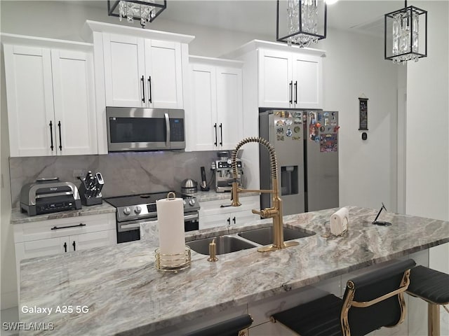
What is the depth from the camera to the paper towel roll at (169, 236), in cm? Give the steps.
Opposite edges: (172, 195), (172, 267)
True span across the line of sight ≈ 30.3 cm
Span in the image = 267 − 195 = 72 px
Focal length ≈ 350 px
Depth = focal length × true span / span in the image = 350 × 30.3 / 72 = 147.3 cm
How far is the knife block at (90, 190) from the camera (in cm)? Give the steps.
Opposite edges: (90, 171), (90, 206)
True span across the line of sight ≈ 32.7 cm
Span in the image = 206 − 171 = 35 px
Depth = focal length × true span / span in the image = 350 × 32.7 / 35 = 327.0 cm
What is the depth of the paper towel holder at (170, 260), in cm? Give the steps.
Opposite edges: (155, 258), (191, 258)
True span across the line of sight ≈ 15.4 cm
Span in the image = 191 − 155 = 36 px
Depth = focal length × true span / span in the image = 350 × 15.4 / 36 = 149.7 cm
